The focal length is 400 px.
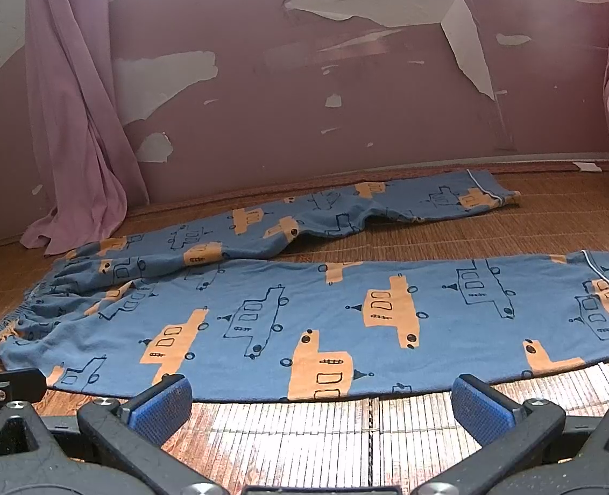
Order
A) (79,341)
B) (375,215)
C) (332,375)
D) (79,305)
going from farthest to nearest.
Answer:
1. (375,215)
2. (79,305)
3. (79,341)
4. (332,375)

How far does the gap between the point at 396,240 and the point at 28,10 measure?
0.770m

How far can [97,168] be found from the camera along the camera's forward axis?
0.639m

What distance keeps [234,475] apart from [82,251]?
0.429 metres

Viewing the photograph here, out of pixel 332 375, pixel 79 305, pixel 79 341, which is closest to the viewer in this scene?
pixel 332 375

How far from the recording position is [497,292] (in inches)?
11.04

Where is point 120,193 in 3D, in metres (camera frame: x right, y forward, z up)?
(-0.328, 0.666, 0.100)

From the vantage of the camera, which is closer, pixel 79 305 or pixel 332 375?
pixel 332 375

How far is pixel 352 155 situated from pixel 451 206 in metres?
0.258

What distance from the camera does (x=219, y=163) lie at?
70.4cm

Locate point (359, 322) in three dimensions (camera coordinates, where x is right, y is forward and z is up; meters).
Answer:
(0.037, 0.272, -0.051)

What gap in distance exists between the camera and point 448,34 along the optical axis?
1.868 feet

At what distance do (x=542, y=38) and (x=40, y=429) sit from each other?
0.777 meters

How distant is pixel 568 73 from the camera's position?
55.6 cm

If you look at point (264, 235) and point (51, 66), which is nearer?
point (264, 235)

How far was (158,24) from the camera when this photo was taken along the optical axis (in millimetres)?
608

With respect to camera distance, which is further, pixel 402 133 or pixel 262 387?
pixel 402 133

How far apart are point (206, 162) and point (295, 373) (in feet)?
1.811

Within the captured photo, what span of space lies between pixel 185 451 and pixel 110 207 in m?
0.548

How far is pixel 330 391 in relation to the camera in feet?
0.710

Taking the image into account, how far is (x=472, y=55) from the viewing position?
578 millimetres

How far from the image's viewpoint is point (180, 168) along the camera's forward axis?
0.715m

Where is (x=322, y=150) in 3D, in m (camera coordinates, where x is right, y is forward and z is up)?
(0.030, 0.678, 0.166)
